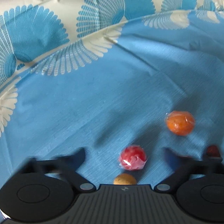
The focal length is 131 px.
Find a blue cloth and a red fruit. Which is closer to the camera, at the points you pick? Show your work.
Blue cloth: pixel (112, 98), depth ≈ 19.8 cm
Red fruit: pixel (132, 157), depth ≈ 13.7 cm
Depths: 13.7 < 19.8
Closer: red fruit
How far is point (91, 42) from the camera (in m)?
0.262
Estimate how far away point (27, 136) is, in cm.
17.5
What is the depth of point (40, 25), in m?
0.183
